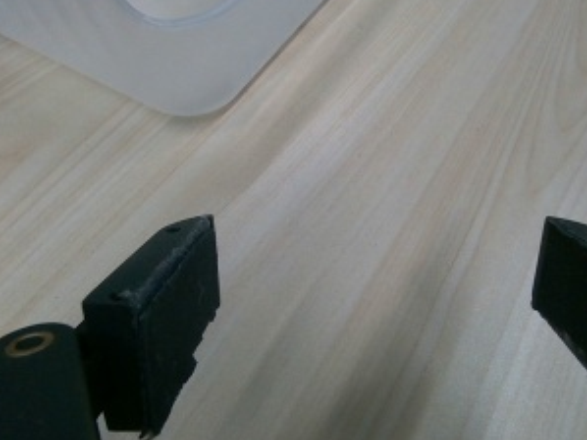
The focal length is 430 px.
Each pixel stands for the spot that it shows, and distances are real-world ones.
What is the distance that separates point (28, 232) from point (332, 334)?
0.354ft

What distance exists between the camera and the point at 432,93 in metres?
0.184

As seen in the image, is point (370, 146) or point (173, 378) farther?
point (370, 146)

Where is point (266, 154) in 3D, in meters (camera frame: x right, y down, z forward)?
(-0.010, -0.026, 0.169)

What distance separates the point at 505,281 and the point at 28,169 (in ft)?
0.577

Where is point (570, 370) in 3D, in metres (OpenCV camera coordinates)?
(0.088, 0.048, 0.127)

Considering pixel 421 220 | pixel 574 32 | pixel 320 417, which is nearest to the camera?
pixel 320 417

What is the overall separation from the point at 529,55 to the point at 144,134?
18.1 cm

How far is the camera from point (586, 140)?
0.560ft

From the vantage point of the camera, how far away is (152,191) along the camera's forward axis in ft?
0.528

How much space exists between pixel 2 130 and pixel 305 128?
0.115 meters

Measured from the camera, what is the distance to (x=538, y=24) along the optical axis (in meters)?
0.207

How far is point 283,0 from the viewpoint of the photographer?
17.2 centimetres

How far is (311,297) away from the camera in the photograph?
14.1cm

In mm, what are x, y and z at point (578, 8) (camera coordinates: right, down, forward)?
(155, -115, 213)

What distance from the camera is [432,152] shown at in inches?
6.64

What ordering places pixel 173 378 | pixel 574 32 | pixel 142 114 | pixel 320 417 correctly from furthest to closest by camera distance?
1. pixel 574 32
2. pixel 142 114
3. pixel 320 417
4. pixel 173 378

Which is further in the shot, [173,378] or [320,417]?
[320,417]

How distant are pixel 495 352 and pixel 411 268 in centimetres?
3.8

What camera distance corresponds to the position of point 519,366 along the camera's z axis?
0.421 feet

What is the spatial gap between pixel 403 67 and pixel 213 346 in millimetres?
144

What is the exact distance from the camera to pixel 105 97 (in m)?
0.181

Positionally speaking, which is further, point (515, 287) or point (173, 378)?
point (515, 287)
